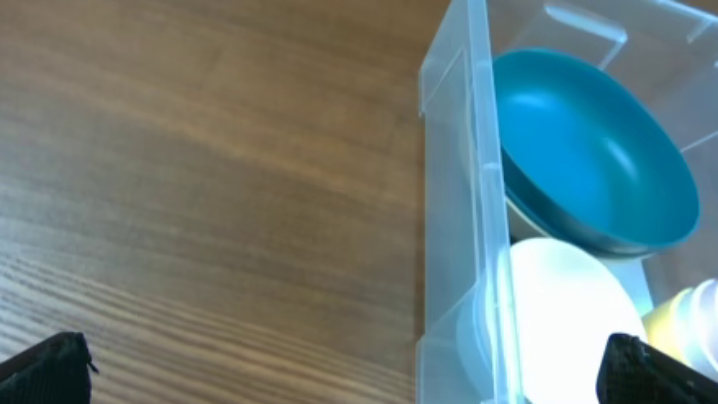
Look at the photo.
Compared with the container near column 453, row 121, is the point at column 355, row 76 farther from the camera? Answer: yes
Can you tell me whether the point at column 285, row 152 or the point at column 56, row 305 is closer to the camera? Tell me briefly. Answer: The point at column 56, row 305, I think.
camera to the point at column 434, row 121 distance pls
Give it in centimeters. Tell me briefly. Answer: 44.7 centimeters, roughly.
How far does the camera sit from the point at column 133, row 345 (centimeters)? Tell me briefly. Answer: Roughly 31.8 centimeters.
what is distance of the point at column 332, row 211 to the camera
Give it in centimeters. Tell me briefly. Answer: 40.6 centimeters, roughly.
